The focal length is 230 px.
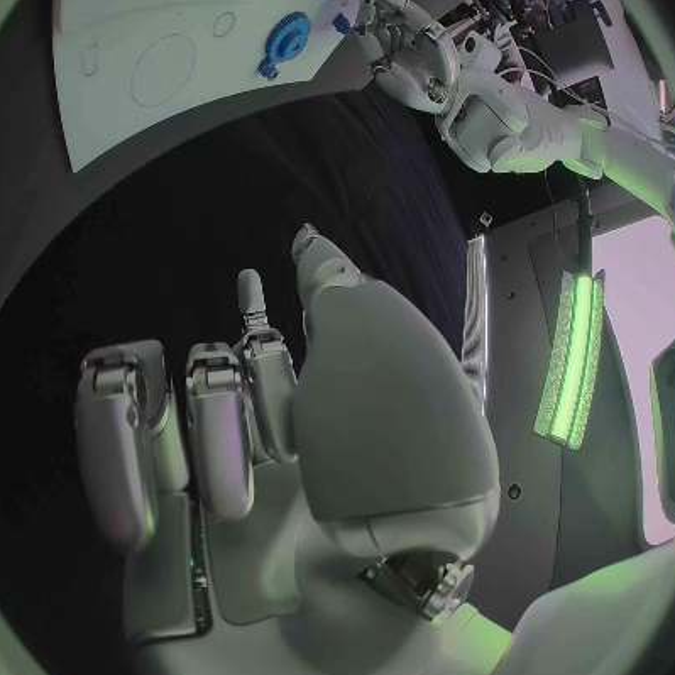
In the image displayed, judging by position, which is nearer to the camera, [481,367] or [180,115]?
[180,115]

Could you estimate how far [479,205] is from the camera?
8.776 feet

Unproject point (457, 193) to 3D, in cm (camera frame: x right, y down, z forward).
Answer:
(167.9, -153.8, 267.0)

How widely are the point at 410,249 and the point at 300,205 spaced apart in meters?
0.818

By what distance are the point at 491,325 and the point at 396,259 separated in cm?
129.8

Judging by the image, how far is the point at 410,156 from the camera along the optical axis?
5.470ft

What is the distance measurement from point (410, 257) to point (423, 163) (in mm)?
1283

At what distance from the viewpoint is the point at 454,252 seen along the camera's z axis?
213.7cm

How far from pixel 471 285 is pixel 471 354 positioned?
870 millimetres

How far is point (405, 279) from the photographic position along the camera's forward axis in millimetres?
1187

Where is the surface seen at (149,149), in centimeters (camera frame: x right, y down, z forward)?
(-20.8, -16.9, 16.6)

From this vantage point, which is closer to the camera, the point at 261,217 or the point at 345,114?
the point at 261,217

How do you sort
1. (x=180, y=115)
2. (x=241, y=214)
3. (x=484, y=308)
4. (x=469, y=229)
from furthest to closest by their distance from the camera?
(x=469, y=229) → (x=484, y=308) → (x=241, y=214) → (x=180, y=115)

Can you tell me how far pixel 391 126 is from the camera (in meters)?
1.501

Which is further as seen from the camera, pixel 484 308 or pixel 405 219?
pixel 484 308

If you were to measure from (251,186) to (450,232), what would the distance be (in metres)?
2.245

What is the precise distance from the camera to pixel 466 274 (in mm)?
2452

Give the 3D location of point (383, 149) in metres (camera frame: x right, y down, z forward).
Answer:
(0.317, -0.967, 1.278)

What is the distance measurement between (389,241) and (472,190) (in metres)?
2.468

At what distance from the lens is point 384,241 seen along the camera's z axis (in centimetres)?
108.5

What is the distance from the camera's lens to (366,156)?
3.574ft

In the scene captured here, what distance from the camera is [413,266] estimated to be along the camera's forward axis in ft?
4.237

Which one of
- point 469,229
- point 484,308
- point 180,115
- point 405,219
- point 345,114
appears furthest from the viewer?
point 469,229
